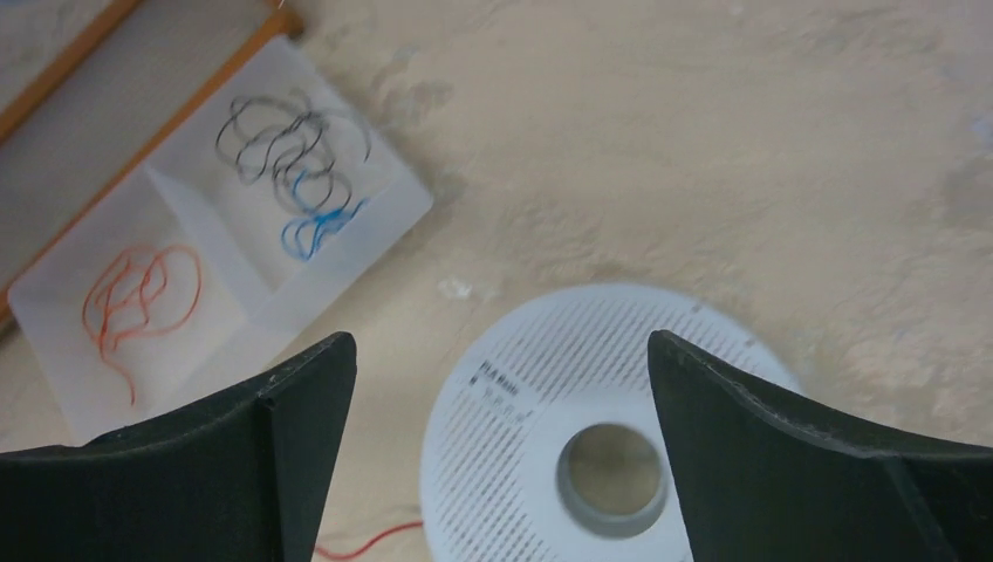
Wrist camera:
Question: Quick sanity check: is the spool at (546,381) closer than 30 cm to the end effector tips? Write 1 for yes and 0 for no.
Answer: 1

